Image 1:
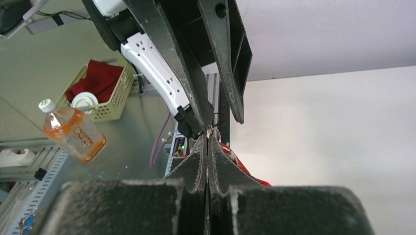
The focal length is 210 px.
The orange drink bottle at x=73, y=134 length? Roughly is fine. 0.17 m
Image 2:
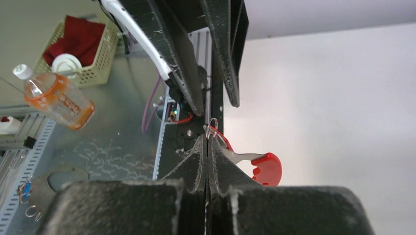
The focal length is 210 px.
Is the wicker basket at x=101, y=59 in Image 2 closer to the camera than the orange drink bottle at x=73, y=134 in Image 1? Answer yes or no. No
